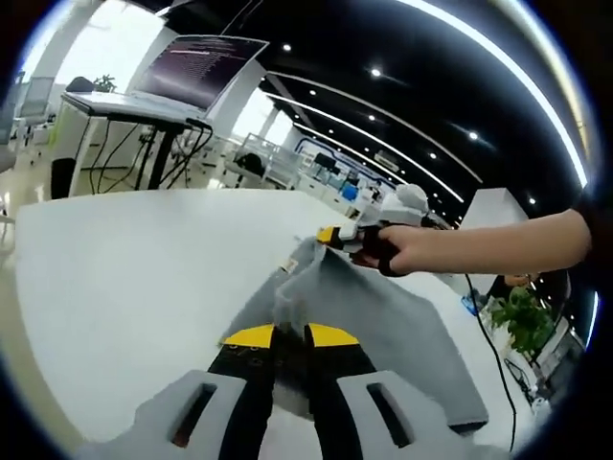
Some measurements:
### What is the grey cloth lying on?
The grey cloth is lying on the white table.

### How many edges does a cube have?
A cube has 12 edges.

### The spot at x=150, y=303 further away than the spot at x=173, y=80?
nope

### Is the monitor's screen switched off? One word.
No

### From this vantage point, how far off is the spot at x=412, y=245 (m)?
0.226 m

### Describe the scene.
A gripper with yellow-tipped jaws faces a white table, where a hand holding another yellow-tipped device is at a piece of fabric. Behind it is a bright office with a black ceiling, strip lights, desks and a large monitor. A leafy green plant is at the right.

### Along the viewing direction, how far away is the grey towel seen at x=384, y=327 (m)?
0.235 m

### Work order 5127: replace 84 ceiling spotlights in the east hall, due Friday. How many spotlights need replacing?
The work order calls for 84 ceiling spotlights to be replaced.

